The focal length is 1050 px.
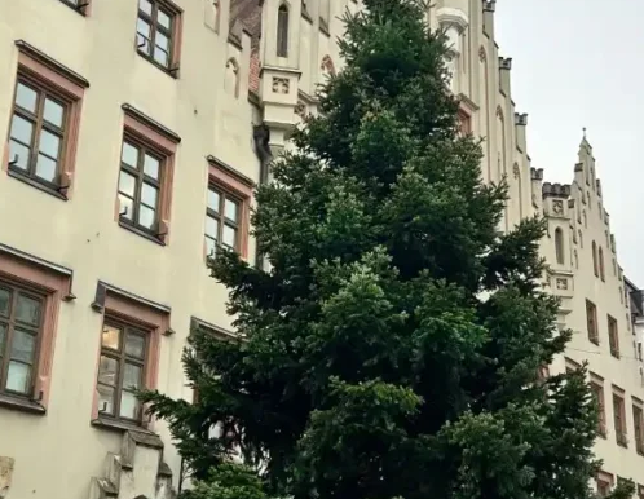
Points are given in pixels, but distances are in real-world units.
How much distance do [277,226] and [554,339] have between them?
346cm

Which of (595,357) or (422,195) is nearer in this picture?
(422,195)

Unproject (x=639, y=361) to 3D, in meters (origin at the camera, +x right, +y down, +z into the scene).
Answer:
(12.42, 4.37, 40.81)

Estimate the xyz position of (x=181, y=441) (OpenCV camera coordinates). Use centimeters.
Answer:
(-155, 212, 1169)

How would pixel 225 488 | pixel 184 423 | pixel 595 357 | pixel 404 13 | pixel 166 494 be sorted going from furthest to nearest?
pixel 595 357
pixel 166 494
pixel 404 13
pixel 184 423
pixel 225 488

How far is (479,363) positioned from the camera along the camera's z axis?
11.3 metres

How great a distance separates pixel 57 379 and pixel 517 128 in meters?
22.1

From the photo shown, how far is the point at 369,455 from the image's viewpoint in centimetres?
1074

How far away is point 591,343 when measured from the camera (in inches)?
1442

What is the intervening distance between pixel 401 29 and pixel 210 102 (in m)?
7.60

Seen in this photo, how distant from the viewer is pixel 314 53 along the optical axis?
23479mm

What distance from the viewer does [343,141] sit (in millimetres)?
13489

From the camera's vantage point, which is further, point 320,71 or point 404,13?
point 320,71

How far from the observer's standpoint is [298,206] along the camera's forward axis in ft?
41.1

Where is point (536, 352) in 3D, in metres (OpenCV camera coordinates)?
(2.34, 1.12, 11.45)

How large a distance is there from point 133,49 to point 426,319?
1047cm

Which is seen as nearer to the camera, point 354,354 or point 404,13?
point 354,354

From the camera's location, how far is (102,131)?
18059mm

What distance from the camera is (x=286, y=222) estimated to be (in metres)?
12.2

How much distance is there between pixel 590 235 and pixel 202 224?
22.0 meters

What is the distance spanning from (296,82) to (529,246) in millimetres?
10619

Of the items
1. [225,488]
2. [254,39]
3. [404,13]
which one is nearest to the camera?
[225,488]

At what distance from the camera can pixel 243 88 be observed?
21.7 m
